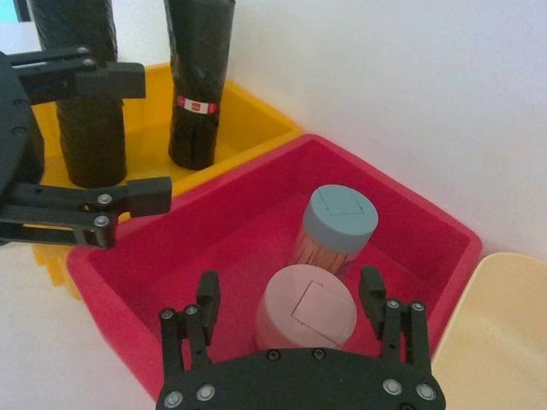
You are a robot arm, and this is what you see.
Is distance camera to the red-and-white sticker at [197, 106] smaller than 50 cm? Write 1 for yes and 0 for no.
1

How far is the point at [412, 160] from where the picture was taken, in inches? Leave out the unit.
11.1

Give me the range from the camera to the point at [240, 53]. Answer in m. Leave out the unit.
0.350

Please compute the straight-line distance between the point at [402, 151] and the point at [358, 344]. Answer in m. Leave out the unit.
0.161

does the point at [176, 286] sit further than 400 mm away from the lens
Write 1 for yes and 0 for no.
0

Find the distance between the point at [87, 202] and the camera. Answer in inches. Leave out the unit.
4.6

